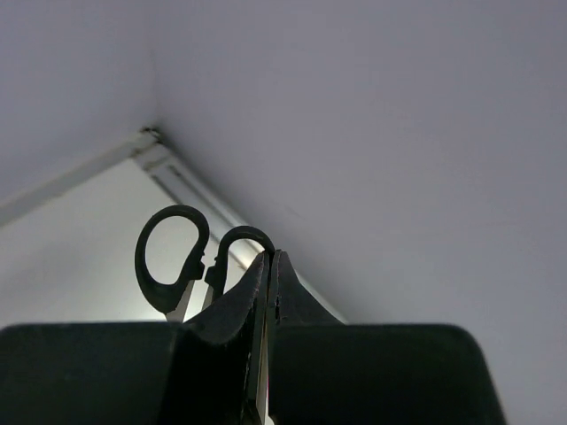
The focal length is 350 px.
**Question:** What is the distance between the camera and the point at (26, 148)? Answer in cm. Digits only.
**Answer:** 40.5

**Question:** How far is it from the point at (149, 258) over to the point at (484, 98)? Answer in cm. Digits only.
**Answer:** 37.6

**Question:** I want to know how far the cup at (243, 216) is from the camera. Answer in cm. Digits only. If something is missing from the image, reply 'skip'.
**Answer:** skip

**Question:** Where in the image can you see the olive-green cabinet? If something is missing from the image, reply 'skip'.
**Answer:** skip

